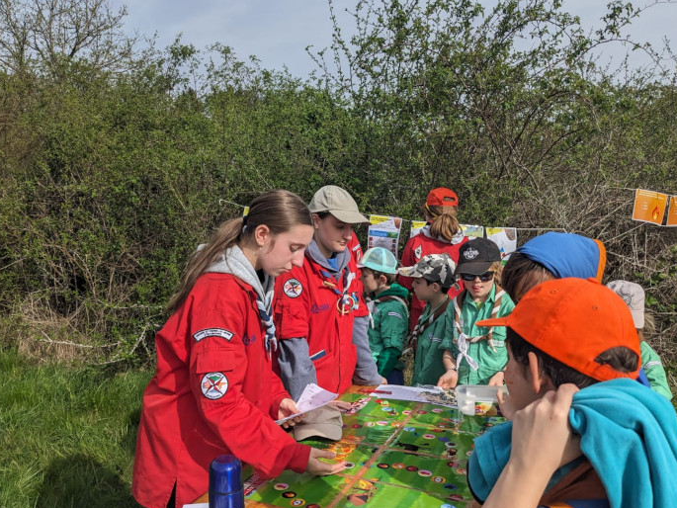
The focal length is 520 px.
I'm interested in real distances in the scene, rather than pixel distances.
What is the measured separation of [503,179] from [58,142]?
5649 mm

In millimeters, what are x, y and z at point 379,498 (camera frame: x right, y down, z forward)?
(140, 846, 1791)

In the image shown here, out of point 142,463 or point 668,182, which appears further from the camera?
point 668,182

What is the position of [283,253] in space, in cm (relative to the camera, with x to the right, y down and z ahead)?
(-23, 0, 218)

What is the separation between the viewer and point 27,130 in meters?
7.43

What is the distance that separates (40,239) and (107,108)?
7.95 ft

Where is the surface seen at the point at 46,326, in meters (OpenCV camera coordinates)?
(-3.30, 0.82, 5.83)

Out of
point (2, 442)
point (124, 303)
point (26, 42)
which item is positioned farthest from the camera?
point (26, 42)

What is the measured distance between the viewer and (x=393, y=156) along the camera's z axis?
21.6 ft

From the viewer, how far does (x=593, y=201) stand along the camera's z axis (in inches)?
235

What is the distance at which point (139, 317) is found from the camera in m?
5.97

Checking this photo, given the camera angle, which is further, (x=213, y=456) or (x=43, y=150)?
(x=43, y=150)

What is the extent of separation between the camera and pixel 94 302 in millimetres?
6106

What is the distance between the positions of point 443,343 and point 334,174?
350 centimetres

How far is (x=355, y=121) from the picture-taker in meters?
6.69

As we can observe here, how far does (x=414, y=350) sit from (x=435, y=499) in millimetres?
3438

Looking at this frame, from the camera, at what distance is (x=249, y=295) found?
203 cm

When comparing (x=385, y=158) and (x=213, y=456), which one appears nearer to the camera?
(x=213, y=456)

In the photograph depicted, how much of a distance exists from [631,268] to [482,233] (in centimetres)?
181

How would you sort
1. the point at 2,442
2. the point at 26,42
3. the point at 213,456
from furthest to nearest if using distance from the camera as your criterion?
1. the point at 26,42
2. the point at 2,442
3. the point at 213,456

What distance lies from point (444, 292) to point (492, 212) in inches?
89.7

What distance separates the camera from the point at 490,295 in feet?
11.2

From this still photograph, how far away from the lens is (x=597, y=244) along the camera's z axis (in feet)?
7.74
